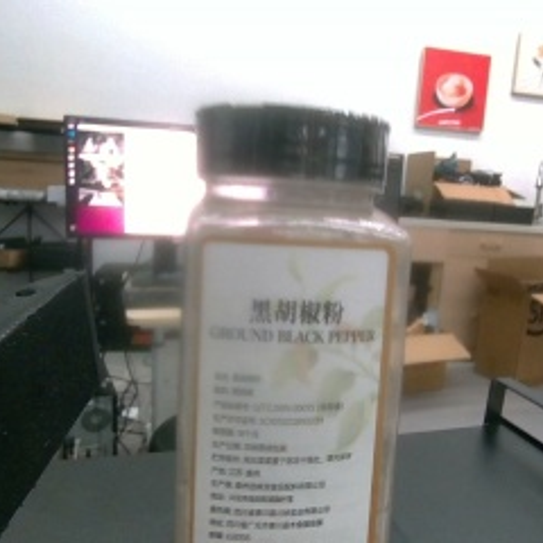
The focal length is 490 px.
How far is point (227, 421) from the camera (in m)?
0.137
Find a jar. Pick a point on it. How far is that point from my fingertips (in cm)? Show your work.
Where the fingertips would meet: pixel (331, 281), depth: about 11.2 cm
Jar: pixel (295, 252), depth: about 13.4 cm
Forward = object depth - fingertip depth = 13.4 - 11.2 = 2.2 cm
Right of the fingertips: about -0.8 cm
Down from the fingertips: about -0.7 cm
Straight-line distance = sqrt(forward^2 + right^2 + down^2) = sqrt(2.2^2 + (-0.8)^2 + (-0.7)^2) = 2.4 cm
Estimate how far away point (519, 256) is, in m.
2.735
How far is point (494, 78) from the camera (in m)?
3.148
